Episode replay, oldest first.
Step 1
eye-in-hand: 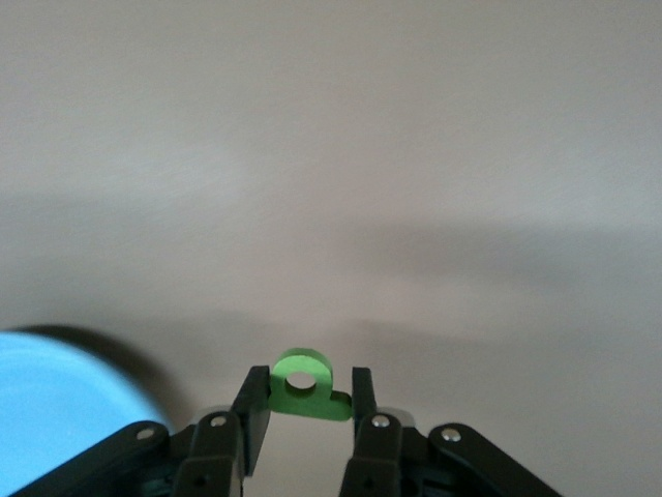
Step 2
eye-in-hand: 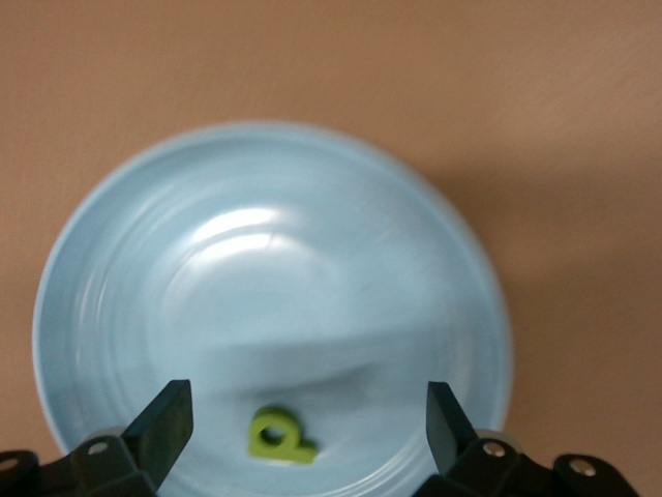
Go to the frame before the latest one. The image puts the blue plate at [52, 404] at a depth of 23.8 cm.
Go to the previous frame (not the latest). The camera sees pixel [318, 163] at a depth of 22.6 cm.
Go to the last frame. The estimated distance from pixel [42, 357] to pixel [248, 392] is 9.0 cm.
